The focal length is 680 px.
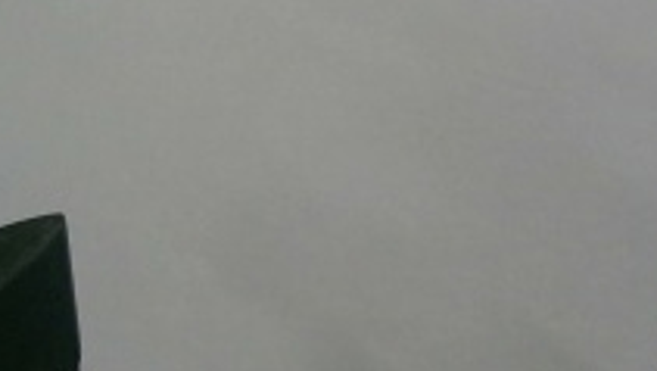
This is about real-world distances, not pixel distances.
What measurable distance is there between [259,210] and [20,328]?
0.455 ft

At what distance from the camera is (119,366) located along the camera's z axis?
0.194 metres

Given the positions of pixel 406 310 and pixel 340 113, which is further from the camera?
pixel 340 113

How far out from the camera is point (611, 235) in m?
0.192

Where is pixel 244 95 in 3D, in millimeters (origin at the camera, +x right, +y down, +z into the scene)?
(-30, -31, 238)

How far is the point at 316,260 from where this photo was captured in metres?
0.202

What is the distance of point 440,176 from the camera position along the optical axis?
210 mm

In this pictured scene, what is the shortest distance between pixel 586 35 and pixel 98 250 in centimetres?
17.5

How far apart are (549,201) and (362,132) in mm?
62

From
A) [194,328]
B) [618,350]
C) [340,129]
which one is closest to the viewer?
[618,350]

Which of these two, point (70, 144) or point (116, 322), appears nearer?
point (116, 322)

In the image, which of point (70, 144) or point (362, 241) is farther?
point (70, 144)

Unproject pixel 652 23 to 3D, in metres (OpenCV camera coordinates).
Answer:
(0.106, -0.053, 0.226)

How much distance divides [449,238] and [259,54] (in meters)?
0.099

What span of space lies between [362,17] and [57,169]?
0.397 ft

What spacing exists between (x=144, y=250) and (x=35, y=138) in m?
0.068

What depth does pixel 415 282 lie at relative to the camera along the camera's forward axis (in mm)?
193

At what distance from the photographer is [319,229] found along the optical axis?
0.207m

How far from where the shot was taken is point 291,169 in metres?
0.219

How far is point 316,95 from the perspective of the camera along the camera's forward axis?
0.764ft

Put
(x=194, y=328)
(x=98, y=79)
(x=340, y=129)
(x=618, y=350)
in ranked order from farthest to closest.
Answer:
(x=98, y=79) → (x=340, y=129) → (x=194, y=328) → (x=618, y=350)

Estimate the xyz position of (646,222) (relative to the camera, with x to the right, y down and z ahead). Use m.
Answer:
(0.089, 0.011, 0.192)

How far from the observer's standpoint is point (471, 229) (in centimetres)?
19.9
